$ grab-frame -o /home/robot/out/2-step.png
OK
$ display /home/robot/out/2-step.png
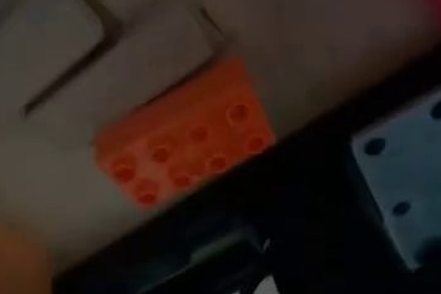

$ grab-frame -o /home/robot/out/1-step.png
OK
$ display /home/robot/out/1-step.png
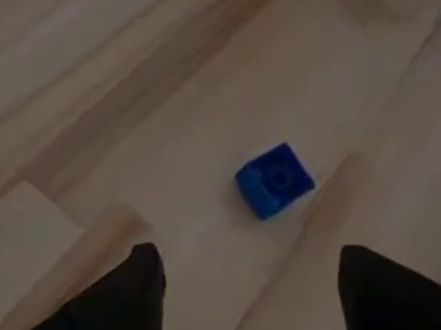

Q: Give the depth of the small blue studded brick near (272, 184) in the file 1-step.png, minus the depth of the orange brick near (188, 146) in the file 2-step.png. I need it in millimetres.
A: 136
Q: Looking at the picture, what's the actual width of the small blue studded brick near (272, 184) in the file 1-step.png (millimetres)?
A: 39
